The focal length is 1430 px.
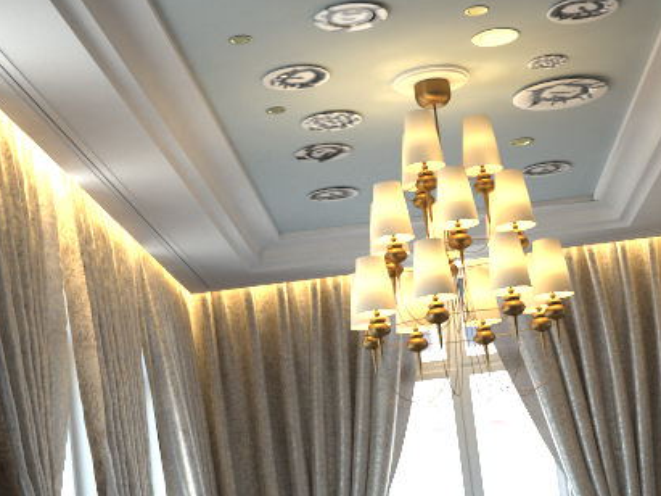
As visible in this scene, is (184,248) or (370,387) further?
(370,387)

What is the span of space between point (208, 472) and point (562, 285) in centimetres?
553

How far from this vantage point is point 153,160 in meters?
9.60

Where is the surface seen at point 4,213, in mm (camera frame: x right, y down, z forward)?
(-1866, -190, 8410)

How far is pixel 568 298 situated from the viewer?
46.1 ft

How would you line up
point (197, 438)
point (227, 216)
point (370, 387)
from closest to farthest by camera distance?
point (227, 216), point (197, 438), point (370, 387)

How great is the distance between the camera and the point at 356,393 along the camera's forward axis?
1384cm

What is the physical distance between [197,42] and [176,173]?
177 centimetres

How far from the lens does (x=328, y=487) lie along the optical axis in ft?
45.2

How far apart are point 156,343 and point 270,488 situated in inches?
85.5

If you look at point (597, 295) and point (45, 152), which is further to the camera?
point (597, 295)

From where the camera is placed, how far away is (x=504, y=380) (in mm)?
20600

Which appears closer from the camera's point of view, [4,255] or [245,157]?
[4,255]

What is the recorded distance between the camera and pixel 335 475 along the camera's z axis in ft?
45.3

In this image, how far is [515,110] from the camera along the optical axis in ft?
33.6

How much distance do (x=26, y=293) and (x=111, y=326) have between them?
207cm

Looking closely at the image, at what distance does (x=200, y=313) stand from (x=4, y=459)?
643cm

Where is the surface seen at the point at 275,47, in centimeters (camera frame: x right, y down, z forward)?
(-31, -117, 854)

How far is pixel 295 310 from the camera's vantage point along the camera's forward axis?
14.2 m

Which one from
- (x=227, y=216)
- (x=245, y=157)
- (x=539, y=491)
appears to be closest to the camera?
(x=245, y=157)

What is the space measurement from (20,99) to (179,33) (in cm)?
95

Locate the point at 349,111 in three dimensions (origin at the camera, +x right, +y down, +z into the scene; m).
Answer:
(0.14, -0.92, 9.88)

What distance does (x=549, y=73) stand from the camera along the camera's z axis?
950 centimetres
